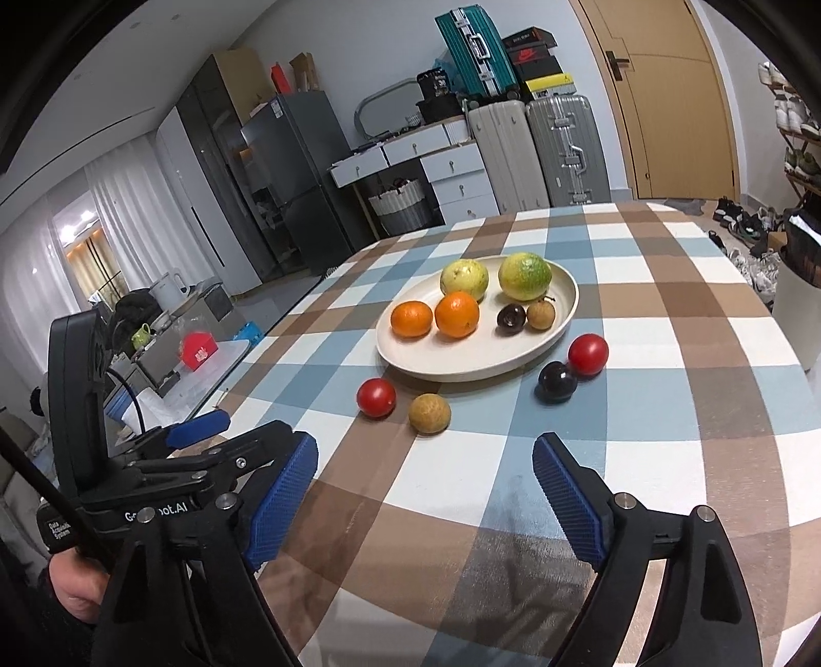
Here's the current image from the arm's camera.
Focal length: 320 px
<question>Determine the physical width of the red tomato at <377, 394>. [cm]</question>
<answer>3.1 cm</answer>
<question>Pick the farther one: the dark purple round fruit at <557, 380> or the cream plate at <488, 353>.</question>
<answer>the cream plate</answer>
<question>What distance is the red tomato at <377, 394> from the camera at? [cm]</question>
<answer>24.1 cm</answer>
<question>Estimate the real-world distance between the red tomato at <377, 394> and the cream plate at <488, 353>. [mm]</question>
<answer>99 mm</answer>
